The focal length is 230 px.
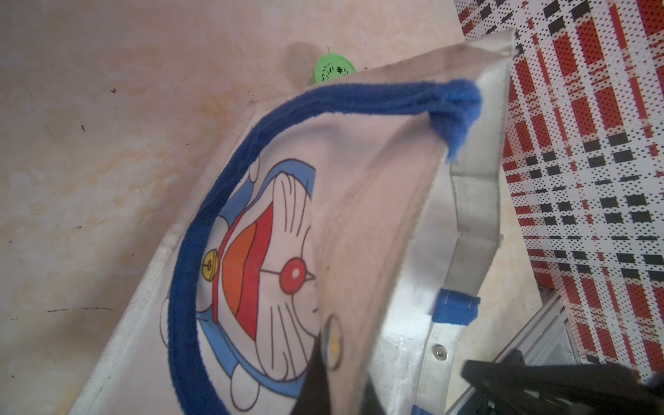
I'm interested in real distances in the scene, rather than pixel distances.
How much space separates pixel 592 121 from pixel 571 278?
342 millimetres

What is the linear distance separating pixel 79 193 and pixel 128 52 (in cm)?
15.8

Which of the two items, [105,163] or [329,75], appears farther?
[329,75]

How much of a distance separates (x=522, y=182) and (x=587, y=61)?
0.24 m

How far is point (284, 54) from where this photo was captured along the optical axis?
0.35 m

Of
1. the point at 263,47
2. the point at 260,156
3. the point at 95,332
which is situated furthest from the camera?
the point at 263,47

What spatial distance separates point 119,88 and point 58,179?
108mm

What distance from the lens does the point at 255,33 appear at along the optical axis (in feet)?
1.08

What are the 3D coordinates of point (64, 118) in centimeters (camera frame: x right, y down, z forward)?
(-27.8, -8.3, 23.9)

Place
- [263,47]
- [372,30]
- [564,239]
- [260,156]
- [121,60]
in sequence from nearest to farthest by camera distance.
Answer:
[260,156], [121,60], [263,47], [372,30], [564,239]

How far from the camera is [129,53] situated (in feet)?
0.88

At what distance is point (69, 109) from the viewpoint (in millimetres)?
241

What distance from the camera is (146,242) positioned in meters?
0.26

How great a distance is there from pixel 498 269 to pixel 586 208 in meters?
0.22

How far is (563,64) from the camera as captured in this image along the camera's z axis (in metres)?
0.46

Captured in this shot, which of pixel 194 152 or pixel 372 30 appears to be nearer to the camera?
pixel 194 152

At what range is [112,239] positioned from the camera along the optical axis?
0.802 feet

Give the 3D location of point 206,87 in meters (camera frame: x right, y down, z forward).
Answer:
(-0.164, -0.140, 0.297)

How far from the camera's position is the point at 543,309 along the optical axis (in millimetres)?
552

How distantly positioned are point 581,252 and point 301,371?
0.71 metres

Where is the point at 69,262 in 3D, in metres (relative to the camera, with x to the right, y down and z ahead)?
(-0.262, 0.054, 0.229)

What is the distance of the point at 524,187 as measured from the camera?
1.894ft

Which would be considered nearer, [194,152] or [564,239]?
[194,152]
